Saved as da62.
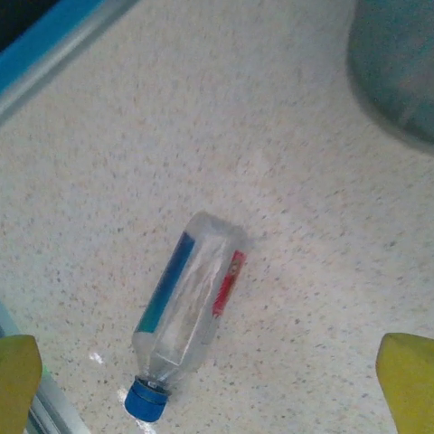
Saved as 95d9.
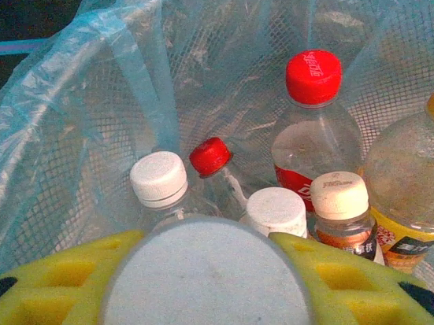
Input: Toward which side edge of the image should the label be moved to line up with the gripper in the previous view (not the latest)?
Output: left
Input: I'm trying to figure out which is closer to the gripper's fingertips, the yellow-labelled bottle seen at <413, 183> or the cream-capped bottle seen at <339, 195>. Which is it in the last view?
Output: cream-capped bottle
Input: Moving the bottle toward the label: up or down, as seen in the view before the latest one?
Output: up
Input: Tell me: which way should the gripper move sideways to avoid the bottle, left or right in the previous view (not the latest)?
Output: right
